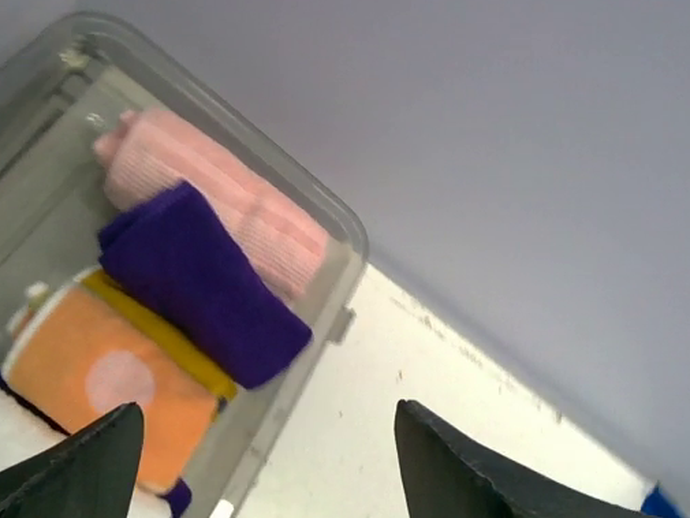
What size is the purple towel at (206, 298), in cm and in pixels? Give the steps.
Actual size ≈ 15.7 cm
Edge pixels: (134, 208), (270, 378)
Size in the image = √((270 - 134)² + (378 - 208)²) = 218 px
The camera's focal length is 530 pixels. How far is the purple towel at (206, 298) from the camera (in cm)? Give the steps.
Distance = focal length × actual size / size in the image = 530 × 15.7 / 218 = 38.2 cm
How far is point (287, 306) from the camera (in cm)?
40.3
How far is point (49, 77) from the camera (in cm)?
41.8
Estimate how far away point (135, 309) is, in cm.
39.5
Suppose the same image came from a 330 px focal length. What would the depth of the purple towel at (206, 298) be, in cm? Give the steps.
Distance = focal length × actual size / size in the image = 330 × 15.7 / 218 = 23.8 cm
